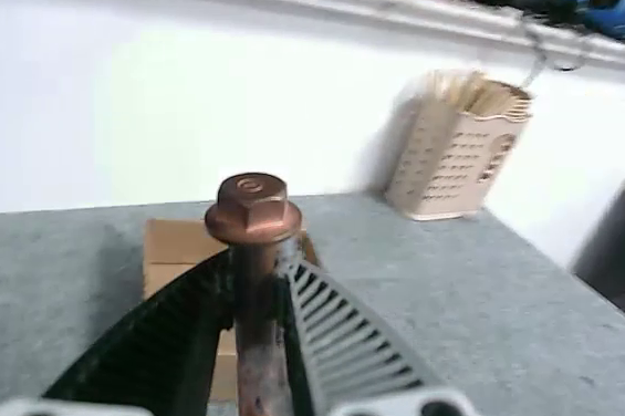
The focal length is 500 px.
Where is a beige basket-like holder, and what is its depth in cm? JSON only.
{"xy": [456, 148], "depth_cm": 62.8}
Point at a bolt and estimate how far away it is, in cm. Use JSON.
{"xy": [253, 308], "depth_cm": 11.4}
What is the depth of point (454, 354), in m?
0.465
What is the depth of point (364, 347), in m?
0.086
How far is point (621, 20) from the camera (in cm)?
79.5
